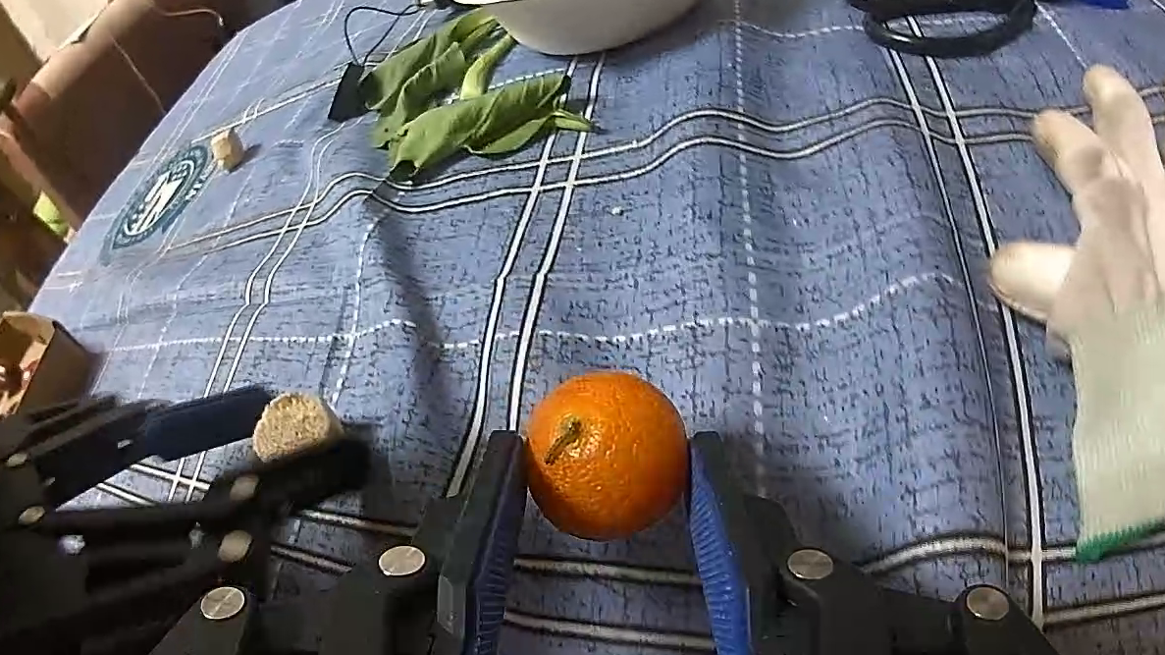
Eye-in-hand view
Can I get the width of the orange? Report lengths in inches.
1.2 inches

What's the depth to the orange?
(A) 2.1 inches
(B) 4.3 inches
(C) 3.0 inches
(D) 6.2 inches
(B) 4.3 inches

